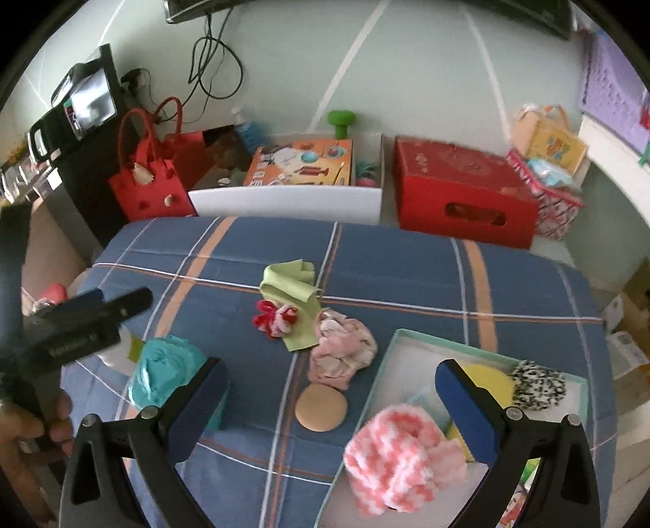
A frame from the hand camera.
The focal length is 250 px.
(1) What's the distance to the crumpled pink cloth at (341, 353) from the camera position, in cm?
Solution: About 23.8 centimeters.
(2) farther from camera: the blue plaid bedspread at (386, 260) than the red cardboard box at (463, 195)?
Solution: Nope
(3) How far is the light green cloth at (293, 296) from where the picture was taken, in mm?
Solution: It's roughly 286 millimeters from the lens.
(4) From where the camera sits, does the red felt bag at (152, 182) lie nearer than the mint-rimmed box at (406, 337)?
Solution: Nope
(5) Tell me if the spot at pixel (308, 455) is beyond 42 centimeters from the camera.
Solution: Nope
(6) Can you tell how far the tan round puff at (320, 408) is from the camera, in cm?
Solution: Close to 22.5 centimeters.
